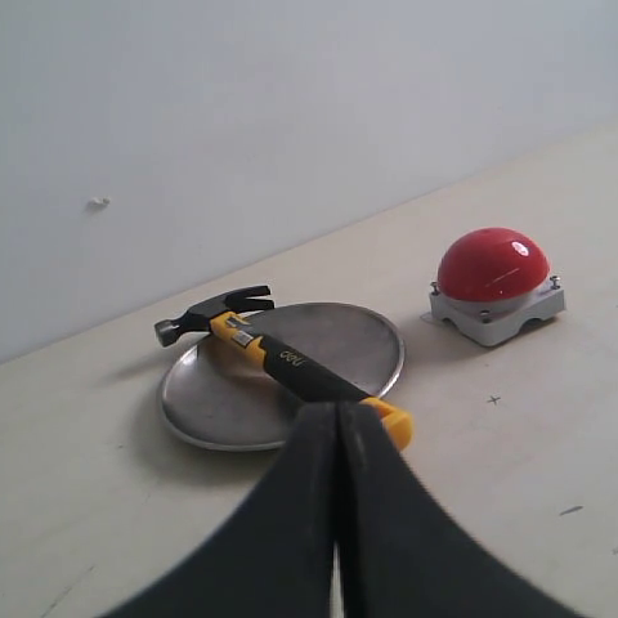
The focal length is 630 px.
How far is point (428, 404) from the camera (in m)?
0.461
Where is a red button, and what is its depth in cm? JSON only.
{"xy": [493, 264], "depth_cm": 50.4}
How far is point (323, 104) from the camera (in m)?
0.751
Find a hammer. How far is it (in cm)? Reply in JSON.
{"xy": [215, 316], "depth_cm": 57.8}
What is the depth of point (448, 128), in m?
0.862
